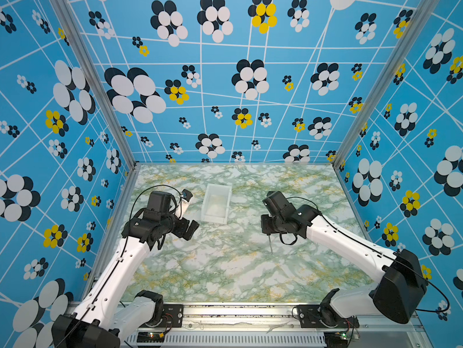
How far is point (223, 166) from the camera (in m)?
1.22
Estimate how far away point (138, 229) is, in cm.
52.4
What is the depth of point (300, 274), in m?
0.84
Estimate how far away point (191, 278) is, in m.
0.84
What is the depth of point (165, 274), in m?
0.85
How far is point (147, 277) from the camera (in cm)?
84.2
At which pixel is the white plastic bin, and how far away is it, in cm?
(218, 196), 107.8 cm
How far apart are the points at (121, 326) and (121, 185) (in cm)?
81.9
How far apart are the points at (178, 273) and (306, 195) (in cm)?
71.5
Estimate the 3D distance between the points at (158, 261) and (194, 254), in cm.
14.7
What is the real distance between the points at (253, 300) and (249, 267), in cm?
11.9
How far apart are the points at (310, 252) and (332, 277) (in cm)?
11.7
